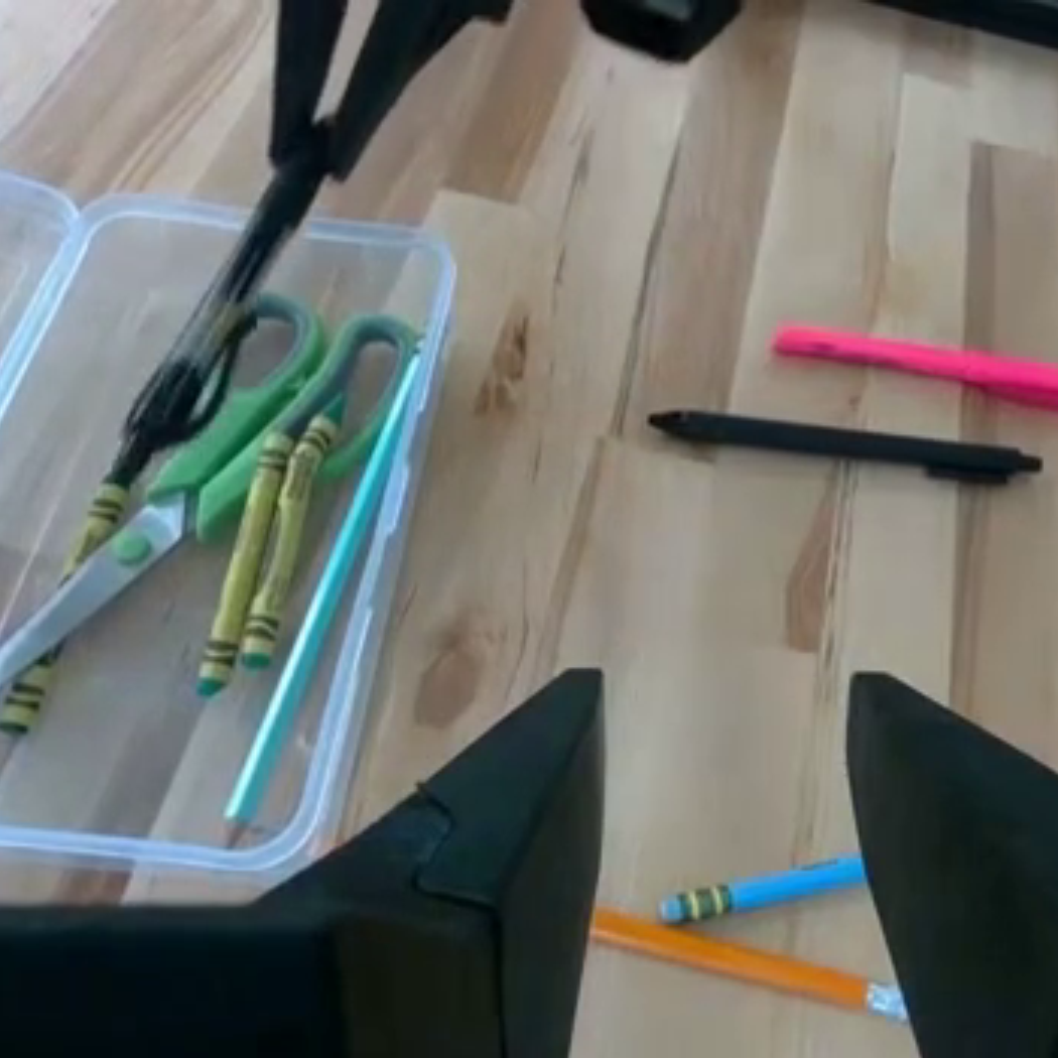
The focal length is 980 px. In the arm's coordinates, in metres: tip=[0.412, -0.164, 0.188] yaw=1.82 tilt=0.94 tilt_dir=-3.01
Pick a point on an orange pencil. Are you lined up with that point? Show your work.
Orange pencil: at (769, 968)
Where the gripper would land if it went straight down: (579, 994)
Offset right in the picture ≈ 0.050 m
Offset up in the picture ≈ 0.007 m
Picture right, in the arm's axes = (cos(yaw), sin(yaw)) = (cos(1.82), sin(1.82)) = (-0.247, 0.969)
Picture up, in the arm's axes = (-sin(yaw), cos(yaw)) = (-0.969, -0.247)
Move = offset right * picture right + offset up * picture up = 0.050 * (-0.247, 0.969) + 0.007 * (-0.969, -0.247) = (-0.019, 0.047) m
New position = tip + move = (0.412, -0.164) + (-0.019, 0.047) = (0.393, -0.117) m
Length of the move = sqrt((-0.019)^2 + 0.047^2) = 0.051 m
Lined up (within 0.02 m)? 0.051 >= 0.02, so no
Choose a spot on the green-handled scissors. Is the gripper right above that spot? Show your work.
Green-handled scissors: at (197, 494)
Where the gripper would land if it went straight down: (579, 994)
Offset right in the picture ≈ -0.127 m
Offset up in the picture ≈ 0.137 m
Picture right, in the arm's axes = (cos(yaw), sin(yaw)) = (cos(1.82), sin(1.82)) = (-0.247, 0.969)
Picture up, in the arm's axes = (-sin(yaw), cos(yaw)) = (-0.969, -0.247)
Move = offset right * picture right + offset up * picture up = -0.127 * (-0.247, 0.969) + 0.137 * (-0.969, -0.247) = (-0.101, -0.157) m
New position = tip + move = (0.412, -0.164) + (-0.101, -0.157) = (0.311, -0.321) m
Length of the move = sqrt((-0.101)^2 + (-0.157)^2) = 0.187 m
Lined up (within 0.02 m)? 0.187 >= 0.02, so no
